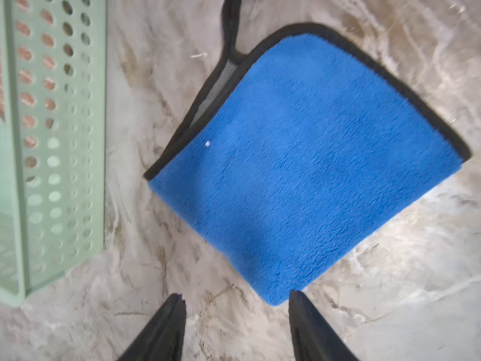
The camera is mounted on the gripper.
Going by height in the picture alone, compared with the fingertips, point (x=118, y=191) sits higher.
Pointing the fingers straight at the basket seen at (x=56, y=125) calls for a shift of 14.8 centimeters left and 5.4 centimeters up.
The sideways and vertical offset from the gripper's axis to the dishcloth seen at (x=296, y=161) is 4.4 centimeters right and 3.3 centimeters up.
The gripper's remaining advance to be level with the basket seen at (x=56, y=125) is 10.5 centimeters.
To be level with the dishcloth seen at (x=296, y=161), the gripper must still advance 8.1 centimeters.
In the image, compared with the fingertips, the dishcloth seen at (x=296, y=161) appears higher.
